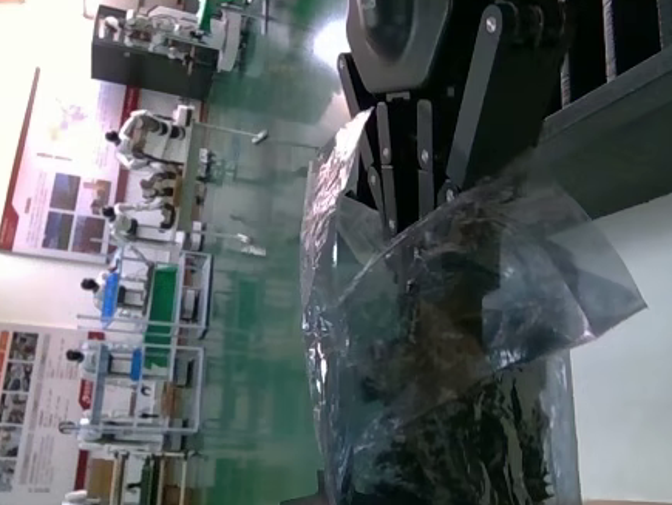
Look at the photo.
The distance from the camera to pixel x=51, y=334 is 724cm.
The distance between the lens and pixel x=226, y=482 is 503cm.
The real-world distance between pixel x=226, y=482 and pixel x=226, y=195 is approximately 324cm.
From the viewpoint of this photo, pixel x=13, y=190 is 760cm away.
